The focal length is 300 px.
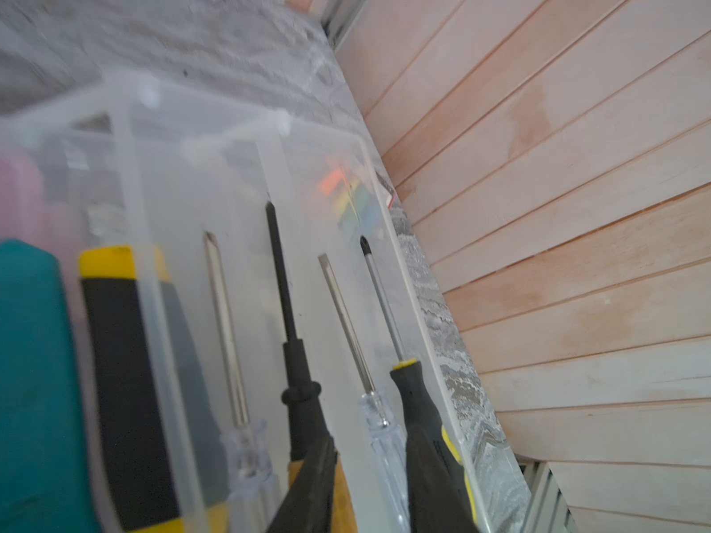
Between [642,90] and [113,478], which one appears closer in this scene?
[113,478]

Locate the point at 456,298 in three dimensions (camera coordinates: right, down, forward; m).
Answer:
(0.167, 0.050, 0.482)

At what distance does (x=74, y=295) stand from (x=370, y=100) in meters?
0.490

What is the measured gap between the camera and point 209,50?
314mm

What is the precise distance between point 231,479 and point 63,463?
5.5 centimetres

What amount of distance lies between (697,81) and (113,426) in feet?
1.597

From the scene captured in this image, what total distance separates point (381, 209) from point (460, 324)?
368mm

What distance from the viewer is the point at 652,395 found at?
0.338 m

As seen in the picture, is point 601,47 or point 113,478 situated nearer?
point 113,478

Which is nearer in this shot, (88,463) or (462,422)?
(88,463)

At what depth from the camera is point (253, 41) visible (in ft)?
1.172

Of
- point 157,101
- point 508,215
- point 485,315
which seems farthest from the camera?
point 485,315

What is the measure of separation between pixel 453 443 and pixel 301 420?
0.085 metres

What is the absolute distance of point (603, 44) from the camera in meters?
0.306

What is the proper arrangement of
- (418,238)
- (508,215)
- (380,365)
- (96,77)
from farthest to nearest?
(418,238) → (508,215) → (96,77) → (380,365)

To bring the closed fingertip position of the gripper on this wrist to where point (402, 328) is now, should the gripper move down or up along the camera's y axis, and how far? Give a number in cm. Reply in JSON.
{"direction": "up", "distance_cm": 2.1}

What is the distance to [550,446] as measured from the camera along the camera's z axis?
0.431 meters

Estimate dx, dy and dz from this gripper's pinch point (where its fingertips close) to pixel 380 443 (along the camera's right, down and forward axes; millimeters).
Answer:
(8, 26, 47)

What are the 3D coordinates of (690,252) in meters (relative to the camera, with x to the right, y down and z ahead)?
(0.349, -0.014, 0.293)

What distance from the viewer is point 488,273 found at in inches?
17.28

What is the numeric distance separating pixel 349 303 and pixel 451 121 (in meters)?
0.368

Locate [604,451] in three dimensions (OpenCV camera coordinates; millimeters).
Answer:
(341, 236, 383)

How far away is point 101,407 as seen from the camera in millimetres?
110

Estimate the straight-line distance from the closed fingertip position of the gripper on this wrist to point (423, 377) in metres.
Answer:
0.079

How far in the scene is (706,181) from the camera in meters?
0.277

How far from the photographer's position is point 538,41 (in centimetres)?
34.2

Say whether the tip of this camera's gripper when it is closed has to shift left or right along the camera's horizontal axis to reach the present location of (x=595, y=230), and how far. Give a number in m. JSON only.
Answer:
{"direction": "right", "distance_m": 0.283}
